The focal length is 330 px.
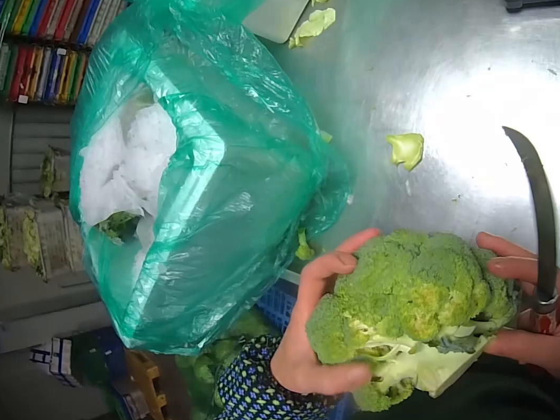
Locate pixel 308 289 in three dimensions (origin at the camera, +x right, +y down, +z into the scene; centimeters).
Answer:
(1.9, 5.8, 23.2)

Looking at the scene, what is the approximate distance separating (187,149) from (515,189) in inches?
16.16

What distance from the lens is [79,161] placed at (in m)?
0.622

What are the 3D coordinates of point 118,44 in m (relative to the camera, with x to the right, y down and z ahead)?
(-0.348, -0.322, 0.540)

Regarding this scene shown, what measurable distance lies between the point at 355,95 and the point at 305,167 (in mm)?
149

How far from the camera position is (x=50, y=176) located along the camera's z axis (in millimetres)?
2848

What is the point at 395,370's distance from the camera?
19.3cm

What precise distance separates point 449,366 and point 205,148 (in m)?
0.312

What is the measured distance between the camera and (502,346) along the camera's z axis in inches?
6.06

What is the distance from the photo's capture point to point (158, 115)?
16.98 inches

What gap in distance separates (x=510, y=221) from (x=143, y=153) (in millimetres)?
524

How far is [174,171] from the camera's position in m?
0.379

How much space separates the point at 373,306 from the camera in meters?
0.171

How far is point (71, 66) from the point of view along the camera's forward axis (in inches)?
85.85

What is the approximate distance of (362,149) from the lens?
18.94 inches

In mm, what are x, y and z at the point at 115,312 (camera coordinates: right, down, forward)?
(-295, 172, 494)
